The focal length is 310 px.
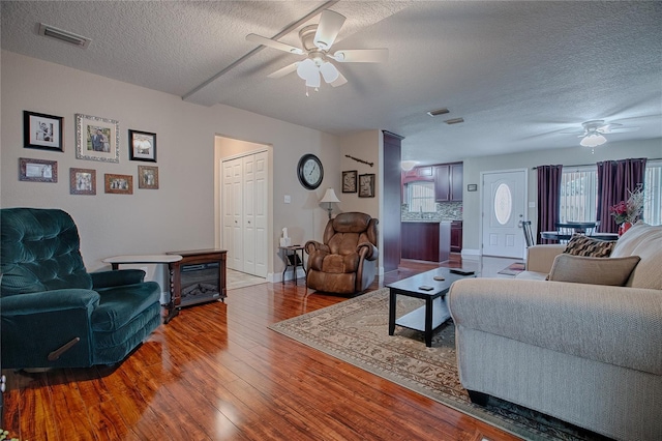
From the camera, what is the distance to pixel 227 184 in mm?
5855

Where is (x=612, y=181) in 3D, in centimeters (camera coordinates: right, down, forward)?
(553, -76, 602)

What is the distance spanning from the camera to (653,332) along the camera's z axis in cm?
118

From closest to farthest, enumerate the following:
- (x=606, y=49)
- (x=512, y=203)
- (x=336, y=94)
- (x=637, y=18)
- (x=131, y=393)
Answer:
(x=131, y=393) → (x=637, y=18) → (x=606, y=49) → (x=336, y=94) → (x=512, y=203)

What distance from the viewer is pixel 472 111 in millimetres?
4266

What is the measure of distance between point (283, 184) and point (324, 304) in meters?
2.12

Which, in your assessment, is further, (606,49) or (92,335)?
(606,49)

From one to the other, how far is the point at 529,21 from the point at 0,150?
4.36 meters

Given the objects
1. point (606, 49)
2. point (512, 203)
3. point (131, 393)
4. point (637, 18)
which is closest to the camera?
point (131, 393)

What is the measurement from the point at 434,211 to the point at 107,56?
809 centimetres

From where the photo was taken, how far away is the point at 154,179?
3557mm

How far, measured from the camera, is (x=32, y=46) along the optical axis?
259 centimetres

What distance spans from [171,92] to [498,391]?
4.18 metres

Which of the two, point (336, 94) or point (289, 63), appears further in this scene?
point (336, 94)

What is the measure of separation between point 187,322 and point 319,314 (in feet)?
4.28

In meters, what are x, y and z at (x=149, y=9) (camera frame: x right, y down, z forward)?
(-1.25, -1.45, 2.11)

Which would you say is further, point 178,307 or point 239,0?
point 178,307

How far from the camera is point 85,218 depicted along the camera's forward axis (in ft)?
10.1

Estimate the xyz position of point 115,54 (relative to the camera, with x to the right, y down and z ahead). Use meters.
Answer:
(-1.91, -1.47, 2.72)

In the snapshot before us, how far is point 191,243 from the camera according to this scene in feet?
12.7

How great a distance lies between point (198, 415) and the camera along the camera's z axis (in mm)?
1624

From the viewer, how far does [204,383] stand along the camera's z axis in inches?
76.0

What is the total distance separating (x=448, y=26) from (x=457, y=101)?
1.77m
